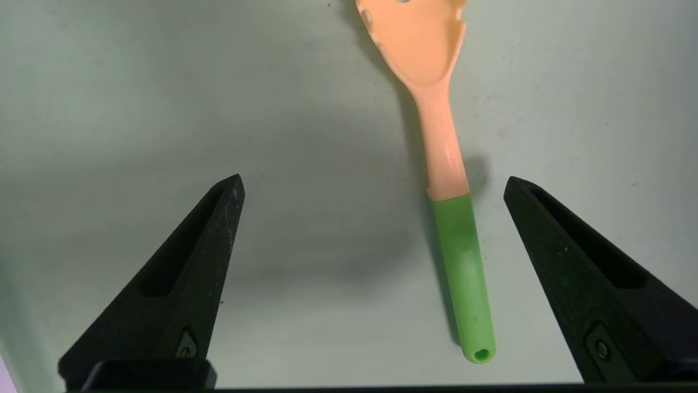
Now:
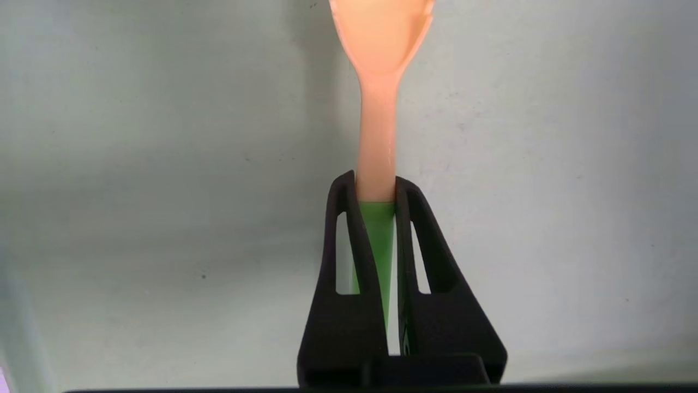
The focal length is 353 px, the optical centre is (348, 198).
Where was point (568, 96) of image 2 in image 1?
[626, 95]
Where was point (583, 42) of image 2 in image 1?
[647, 31]
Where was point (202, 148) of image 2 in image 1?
[216, 167]
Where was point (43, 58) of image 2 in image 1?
[43, 75]
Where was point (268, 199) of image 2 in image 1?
[288, 220]
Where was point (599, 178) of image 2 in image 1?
[661, 188]
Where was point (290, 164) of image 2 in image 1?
[311, 182]
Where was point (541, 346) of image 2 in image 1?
hidden
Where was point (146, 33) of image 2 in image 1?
[150, 43]
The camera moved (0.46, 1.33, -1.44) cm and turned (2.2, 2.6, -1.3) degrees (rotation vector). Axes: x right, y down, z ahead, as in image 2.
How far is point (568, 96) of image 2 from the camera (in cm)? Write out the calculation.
In image 1: (626, 95)
Lens distortion: small
Corrected for the turn = (626, 95) rotated by (-2.2, -2.6, 1.3) degrees = (600, 119)
Parallax in x = 600 − 568 = 32 px
Pixels from centre = 600 − 348 = 252 px
Depth = (focal length × move right − pixels from centre × move ahead) ÷ parallax = (353 × 0.46 − 252 × (-1.44)) ÷ 32 = (162.38 − (-362.88)) ÷ 32 = 525.26 ÷ 32 = 16.4 cm
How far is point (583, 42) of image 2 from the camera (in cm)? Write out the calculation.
In image 1: (647, 31)
Lens distortion: small
Corrected for the turn = (647, 31) rotated by (-2.2, -2.6, 1.3) degrees = (619, 59)
Parallax in x = 619 − 583 = 36 px
Pixels from centre = 619 − 348 = 271 px
Depth = (focal length × move right − pixels from centre × move ahead) ÷ parallax = (353 × 0.46 − 271 × (-1.44)) ÷ 36 = (162.38 − (-390.24)) ÷ 36 = 552.62 ÷ 36 = 15.4 cm
